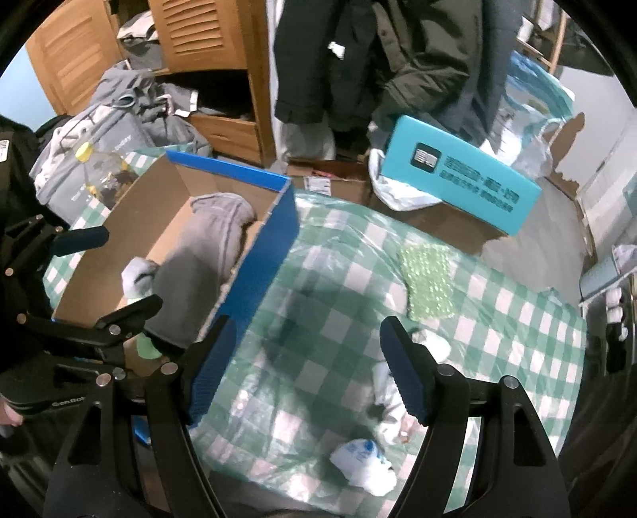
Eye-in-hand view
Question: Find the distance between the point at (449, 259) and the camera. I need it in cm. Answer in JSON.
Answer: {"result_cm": 31.9}

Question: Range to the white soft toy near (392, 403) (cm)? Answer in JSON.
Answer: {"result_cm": 21.6}

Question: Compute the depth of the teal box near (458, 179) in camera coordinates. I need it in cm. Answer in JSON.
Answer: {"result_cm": 39.9}

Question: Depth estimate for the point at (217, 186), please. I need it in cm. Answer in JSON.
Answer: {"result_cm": 32.9}

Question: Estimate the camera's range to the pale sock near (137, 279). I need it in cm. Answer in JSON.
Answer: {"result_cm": 27.9}

